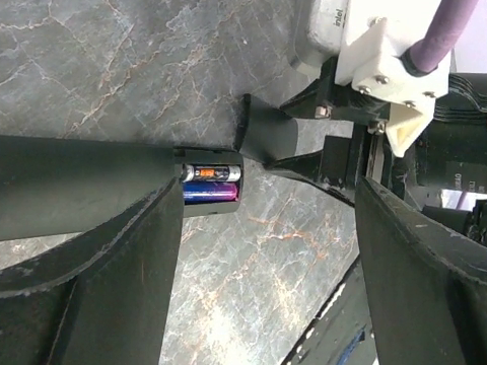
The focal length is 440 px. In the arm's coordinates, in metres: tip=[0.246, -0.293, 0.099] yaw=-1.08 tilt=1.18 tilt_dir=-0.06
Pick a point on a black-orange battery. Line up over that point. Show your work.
Black-orange battery: pixel (196, 172)
Going straight down, the gripper lands at: (131, 178)
Offset right in the picture ≈ 0.038 m
Offset up in the picture ≈ 0.000 m
Picture right, in the arm's axes = (cos(yaw), sin(yaw)) = (cos(-1.08), sin(-1.08)) = (0.471, -0.882)
Picture up, in the arm's axes = (-sin(yaw), cos(yaw)) = (0.882, 0.471)
Move = offset right · picture right + offset up · picture up = 0.038 · (0.471, -0.882) + 0.000 · (0.882, 0.471) = (0.018, -0.034) m
New position = tip + move = (0.246, -0.293) + (0.018, -0.034) = (0.264, -0.327) m
Length of the move = √(0.018² + (-0.034)²) = 0.038 m
Lined up before moving (within 0.02 m)? 0.038 ≥ 0.02, so no
